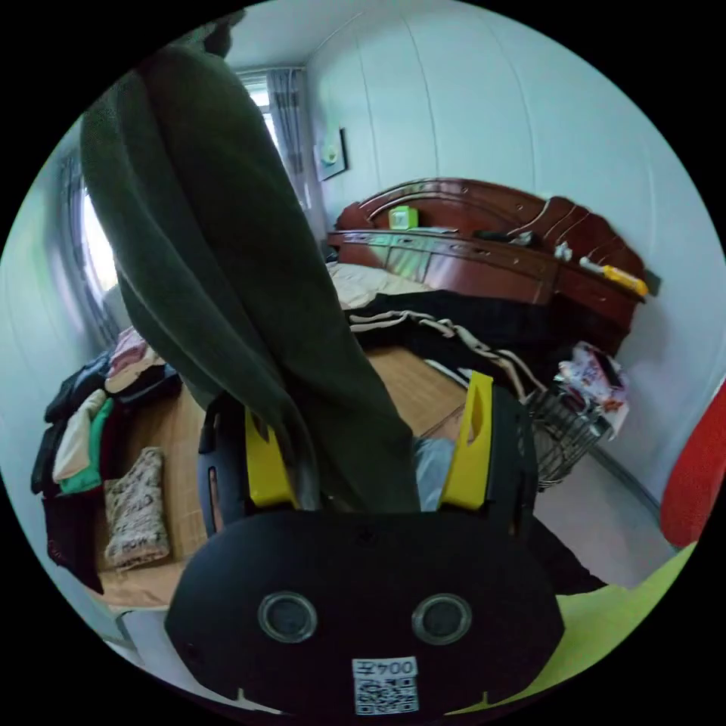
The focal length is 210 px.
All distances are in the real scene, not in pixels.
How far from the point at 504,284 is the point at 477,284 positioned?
0.146m

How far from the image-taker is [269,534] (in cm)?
4.3

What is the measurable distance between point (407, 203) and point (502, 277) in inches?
37.30

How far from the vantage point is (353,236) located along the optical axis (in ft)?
5.716

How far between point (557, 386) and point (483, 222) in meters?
0.920

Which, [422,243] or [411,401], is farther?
[422,243]

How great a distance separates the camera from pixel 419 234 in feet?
3.763

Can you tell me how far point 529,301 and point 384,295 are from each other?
789 millimetres

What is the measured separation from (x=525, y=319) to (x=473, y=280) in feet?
1.172

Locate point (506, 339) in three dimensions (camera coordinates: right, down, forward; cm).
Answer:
(53.2, -11.4, 70.5)

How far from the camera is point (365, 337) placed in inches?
33.28

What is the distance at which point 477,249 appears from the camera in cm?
87.7

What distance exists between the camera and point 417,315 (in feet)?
2.828

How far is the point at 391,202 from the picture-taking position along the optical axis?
1.364 metres

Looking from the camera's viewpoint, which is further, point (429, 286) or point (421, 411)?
point (429, 286)

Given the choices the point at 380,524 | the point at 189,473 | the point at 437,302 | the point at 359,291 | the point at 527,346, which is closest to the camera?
the point at 380,524

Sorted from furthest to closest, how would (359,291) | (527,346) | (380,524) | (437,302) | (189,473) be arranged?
(359,291)
(437,302)
(527,346)
(189,473)
(380,524)

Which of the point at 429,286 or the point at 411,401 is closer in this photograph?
the point at 411,401

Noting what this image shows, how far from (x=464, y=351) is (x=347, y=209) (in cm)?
200.7

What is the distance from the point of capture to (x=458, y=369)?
0.666m

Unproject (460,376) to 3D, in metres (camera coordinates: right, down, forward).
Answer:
(0.303, 0.021, 0.645)

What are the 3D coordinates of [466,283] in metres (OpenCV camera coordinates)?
(0.519, -0.447, 0.978)

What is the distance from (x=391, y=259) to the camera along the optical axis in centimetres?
141.4
